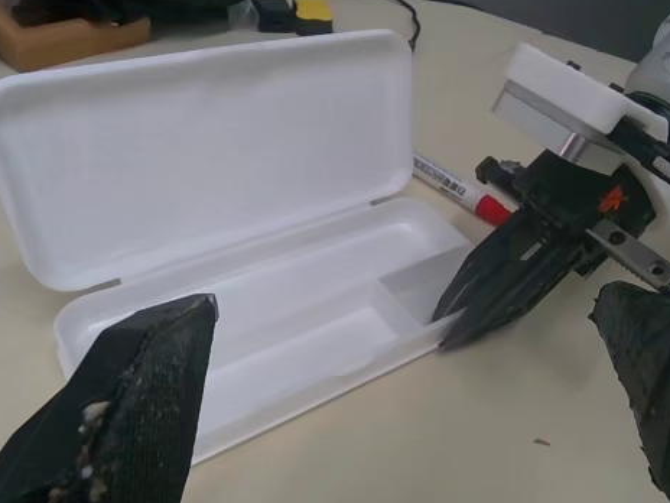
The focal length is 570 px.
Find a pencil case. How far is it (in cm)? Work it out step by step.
Location: (236, 289)
Endpoints: (48, 286), (410, 174)
Size in the image = √((410 - 48)² + (286 - 174)²) = 379 px
Physical size ≈ 20.3 cm
Depth = focal length · physical size / size in the image = 570 · 20.3 / 379 = 30.5 cm
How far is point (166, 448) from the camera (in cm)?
7.6
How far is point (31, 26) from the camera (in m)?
0.436
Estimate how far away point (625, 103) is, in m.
0.181
